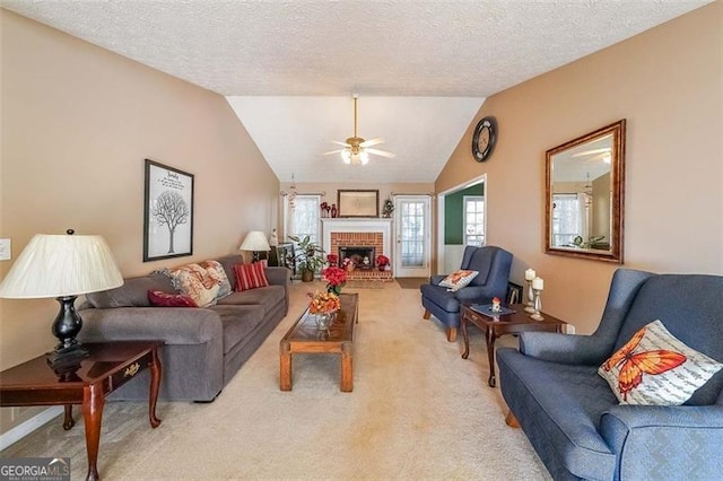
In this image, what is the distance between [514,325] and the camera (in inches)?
100

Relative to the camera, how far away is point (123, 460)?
1.68 metres

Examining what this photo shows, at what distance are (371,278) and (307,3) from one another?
18.8ft

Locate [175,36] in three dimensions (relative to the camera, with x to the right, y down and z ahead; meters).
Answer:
(-1.50, -1.65, 2.45)

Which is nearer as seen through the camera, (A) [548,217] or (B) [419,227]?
(A) [548,217]

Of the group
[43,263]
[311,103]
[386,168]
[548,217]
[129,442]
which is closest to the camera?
[43,263]

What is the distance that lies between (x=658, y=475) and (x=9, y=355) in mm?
3278

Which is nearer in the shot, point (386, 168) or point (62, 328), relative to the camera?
point (62, 328)

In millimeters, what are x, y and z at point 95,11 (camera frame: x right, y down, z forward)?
(-1817, -1562, 2066)

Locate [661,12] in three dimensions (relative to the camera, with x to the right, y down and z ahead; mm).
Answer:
(2044, -1552, 2062)

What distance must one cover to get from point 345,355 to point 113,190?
7.86ft

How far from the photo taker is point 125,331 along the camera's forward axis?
203cm

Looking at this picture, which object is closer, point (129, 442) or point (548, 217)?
point (129, 442)

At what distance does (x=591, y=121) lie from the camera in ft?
8.91

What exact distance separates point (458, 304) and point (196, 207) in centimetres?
337

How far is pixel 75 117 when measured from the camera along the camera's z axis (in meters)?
2.22

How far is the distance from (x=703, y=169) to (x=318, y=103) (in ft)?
14.4

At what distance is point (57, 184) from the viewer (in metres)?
2.09

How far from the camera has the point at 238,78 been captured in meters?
3.38

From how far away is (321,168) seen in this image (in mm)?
6867

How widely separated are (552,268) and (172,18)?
4.04 meters

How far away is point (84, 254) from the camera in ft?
5.27

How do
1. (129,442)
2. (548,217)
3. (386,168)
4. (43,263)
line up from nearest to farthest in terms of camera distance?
(43,263), (129,442), (548,217), (386,168)
